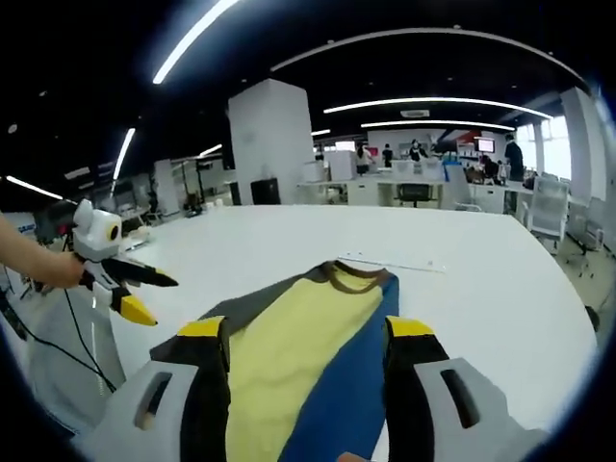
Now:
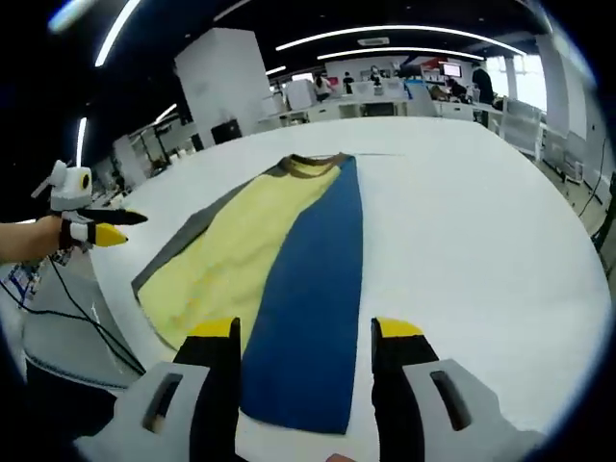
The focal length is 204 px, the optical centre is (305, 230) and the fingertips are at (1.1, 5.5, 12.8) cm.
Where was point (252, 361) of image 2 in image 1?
out of view
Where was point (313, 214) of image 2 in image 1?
[353, 348]
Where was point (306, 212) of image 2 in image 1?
[347, 346]
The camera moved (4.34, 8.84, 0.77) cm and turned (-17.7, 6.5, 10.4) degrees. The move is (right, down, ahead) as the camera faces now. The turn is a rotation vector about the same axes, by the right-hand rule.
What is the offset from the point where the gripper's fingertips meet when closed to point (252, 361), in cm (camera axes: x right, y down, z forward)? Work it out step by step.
Same point in image 1: out of view, so can't triangulate
Depth ≈ 13.4 cm
Right of the camera ≈ -4.2 cm
Down from the camera ≈ 10.4 cm
Offset = (right, down, depth) − fingertips = (-4.2, 10.4, 13.4) − (1.1, 5.5, 12.8) = (-5.3, 4.9, 0.6) cm
Between the fingers? no
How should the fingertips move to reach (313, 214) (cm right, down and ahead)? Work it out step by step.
Same point in image 1: (353, 348)
Lens distortion: too large to triangulate
Depth ≈ 26.3 cm
Right of the camera = (x − centre x) × depth ÷ focal length = (313 − 305) × 26.3 ÷ 204 = 1.0 cm
Down from the camera = (y − centre y) × depth ÷ focal length = (214 − 230) × 26.3 ÷ 204 = -2.1 cm
Offset = (right, down, depth) − fingertips = (1.0, -2.1, 26.3) − (1.1, 5.5, 12.8) = (-0.1, -7.6, 13.5) cm
Between the fingers? no
